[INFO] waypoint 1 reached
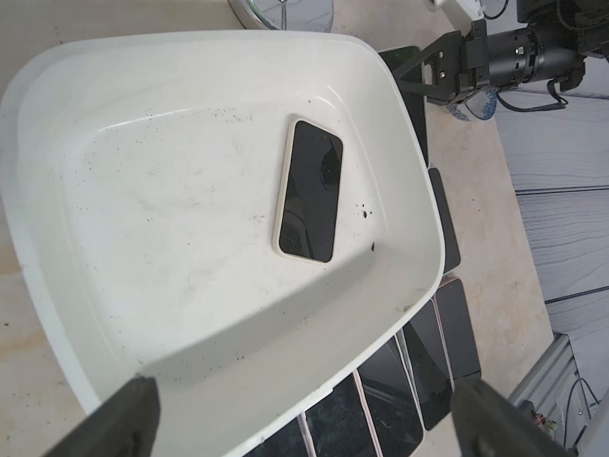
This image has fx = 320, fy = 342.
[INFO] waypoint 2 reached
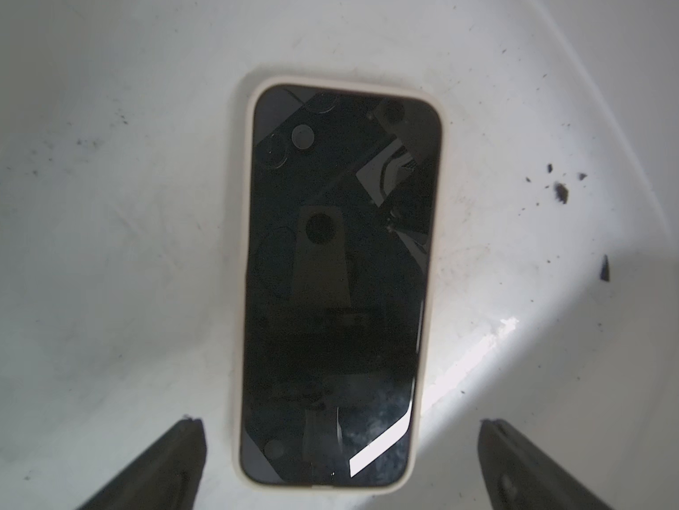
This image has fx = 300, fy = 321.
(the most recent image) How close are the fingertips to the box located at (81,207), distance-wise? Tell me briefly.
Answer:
About 116 mm straight-line.
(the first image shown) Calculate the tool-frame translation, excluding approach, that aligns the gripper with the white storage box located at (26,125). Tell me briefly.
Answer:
Approximately 149 mm left and 43 mm up.
